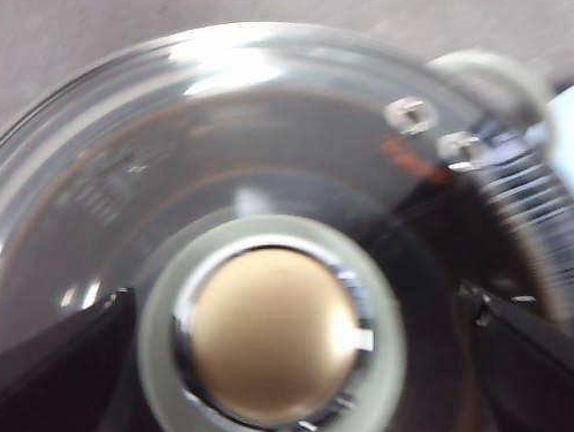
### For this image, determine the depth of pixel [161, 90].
0.208 m

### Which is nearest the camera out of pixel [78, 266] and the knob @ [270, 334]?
the knob @ [270, 334]

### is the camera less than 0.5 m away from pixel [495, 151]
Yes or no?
yes

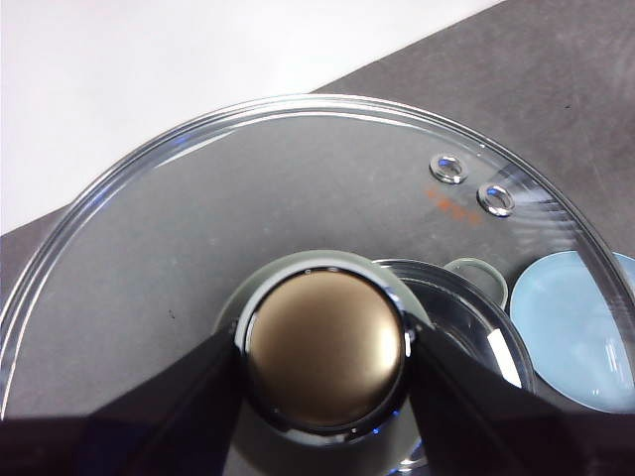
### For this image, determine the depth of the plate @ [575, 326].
0.539 m

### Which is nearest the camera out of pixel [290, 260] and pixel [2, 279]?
pixel [290, 260]

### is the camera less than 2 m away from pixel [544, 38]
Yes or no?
yes

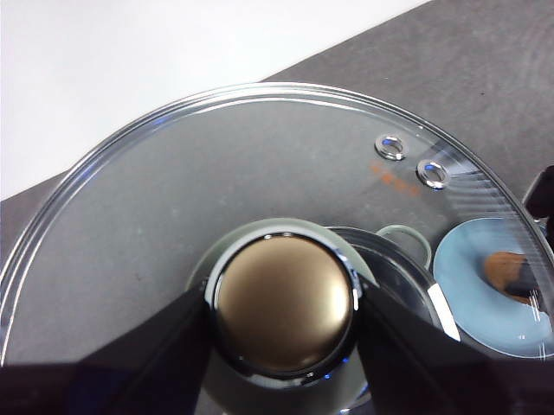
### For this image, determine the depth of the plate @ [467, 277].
0.546 m

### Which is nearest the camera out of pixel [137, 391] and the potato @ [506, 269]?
pixel [137, 391]

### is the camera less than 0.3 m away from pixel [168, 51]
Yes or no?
no

